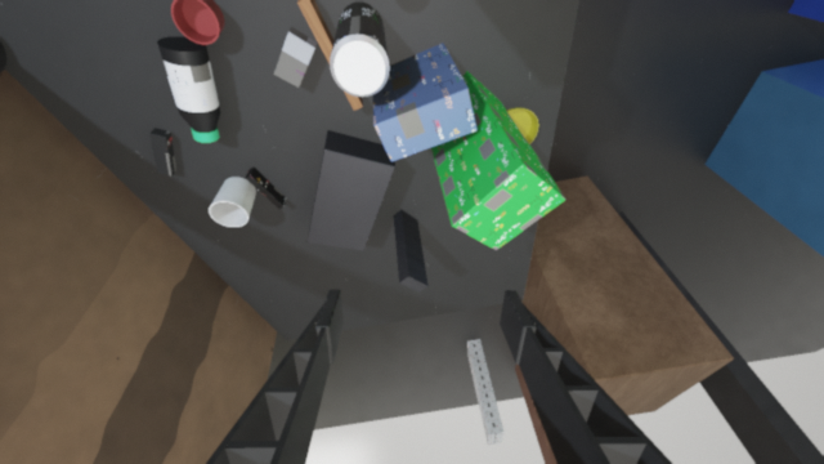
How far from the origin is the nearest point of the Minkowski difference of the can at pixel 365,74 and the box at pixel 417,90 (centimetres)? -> Around 2.4 cm.
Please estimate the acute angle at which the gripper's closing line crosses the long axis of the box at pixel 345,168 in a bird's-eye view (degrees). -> Around 72 degrees.
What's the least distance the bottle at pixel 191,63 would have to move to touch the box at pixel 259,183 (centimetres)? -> Around 6.6 cm.
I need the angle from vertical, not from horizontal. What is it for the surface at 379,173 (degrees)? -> Around 90 degrees.
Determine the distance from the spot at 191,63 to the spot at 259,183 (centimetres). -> Around 18.0 cm.
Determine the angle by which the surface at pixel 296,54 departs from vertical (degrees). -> Around 90 degrees.
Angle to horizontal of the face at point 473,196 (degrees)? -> Around 89 degrees.
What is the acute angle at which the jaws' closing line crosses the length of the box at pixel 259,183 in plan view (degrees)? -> Around 63 degrees.
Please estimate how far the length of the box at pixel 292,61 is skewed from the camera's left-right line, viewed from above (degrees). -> Around 56 degrees.
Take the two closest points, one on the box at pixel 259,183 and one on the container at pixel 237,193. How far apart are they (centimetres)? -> Around 1.5 cm.
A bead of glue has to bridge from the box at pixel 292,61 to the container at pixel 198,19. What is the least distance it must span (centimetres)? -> Around 6.1 cm.
